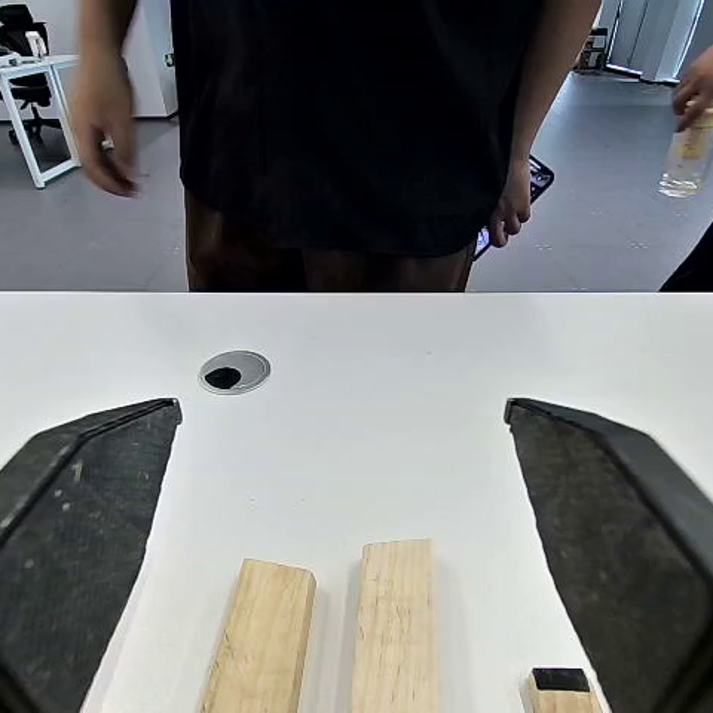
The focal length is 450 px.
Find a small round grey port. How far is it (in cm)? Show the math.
Position in the image: (235, 372)
Opposite edges: (201, 372), (269, 372)
Apparent span = 269 - 201 = 68 px
Real span ≈ 5.2 cm
Depth = focal length * real span / apparent span = 450 * 5.2 / 68 = 34.4 cm
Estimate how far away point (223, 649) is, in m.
0.180
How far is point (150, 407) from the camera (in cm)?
9.4
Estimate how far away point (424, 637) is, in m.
0.184
